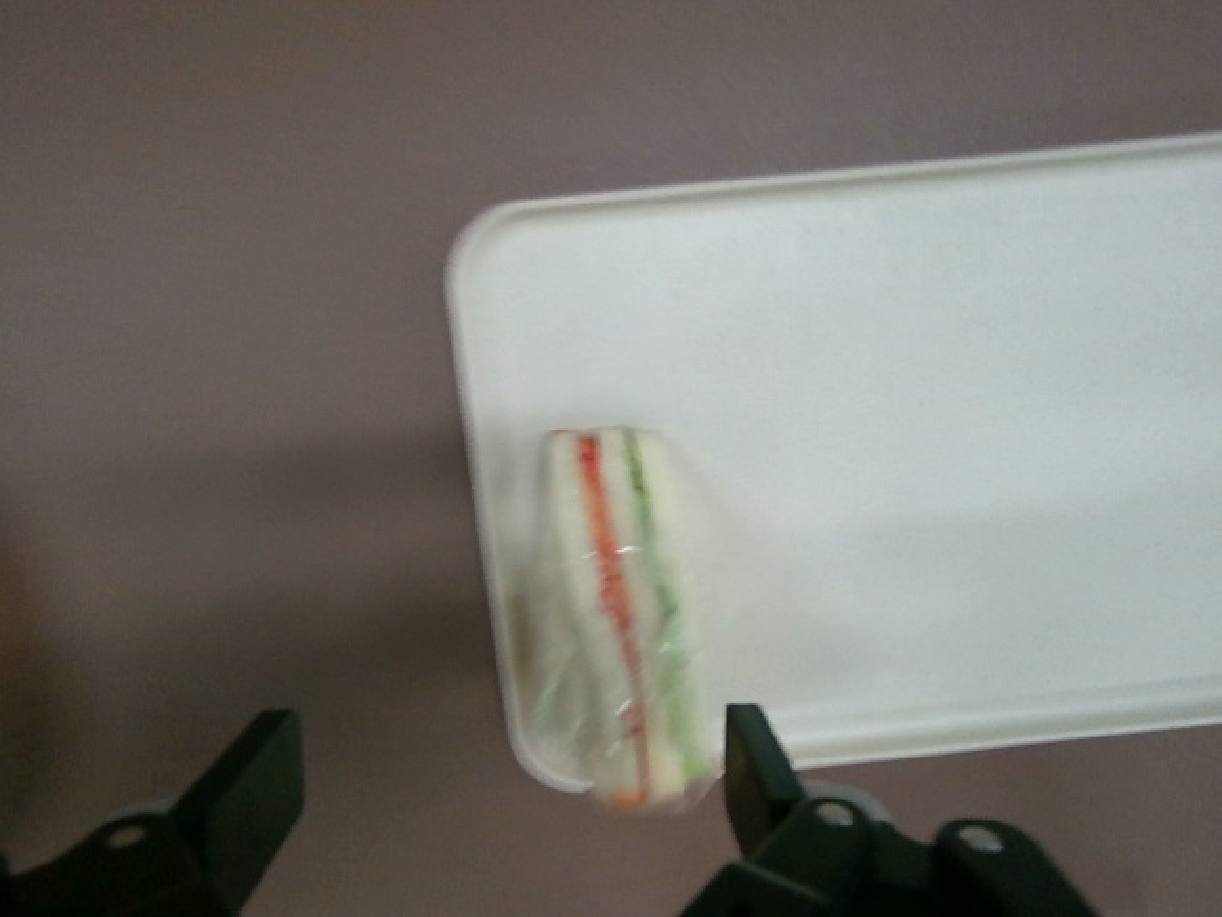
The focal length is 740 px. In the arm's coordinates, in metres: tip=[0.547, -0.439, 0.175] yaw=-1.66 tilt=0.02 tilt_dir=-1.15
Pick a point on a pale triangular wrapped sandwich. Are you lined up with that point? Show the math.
Pale triangular wrapped sandwich: pixel (625, 608)
Where the gripper would land: (577, 554)
Gap right in the picture: about 0.018 m
Gap up in the picture: about -0.017 m
Picture right, in the arm's axes = (cos(yaw), sin(yaw)) = (cos(-1.66), sin(-1.66)) = (-0.089, -0.996)
Picture up, in the arm's axes = (-sin(yaw), cos(yaw)) = (0.996, -0.089)
Move = gap right * picture right + gap up * picture up = 0.018 * (-0.089, -0.996) + (-0.017) * (0.996, -0.089) = (-0.019, -0.016) m
New position = tip + move = (0.547, -0.439) + (-0.019, -0.016) = (0.528, -0.455) m
Distance to move = sqrt((-0.019)^2 + (-0.016)^2) = 0.025 m
Lined up (within 0.02 m)? 0.025 >= 0.02, so no
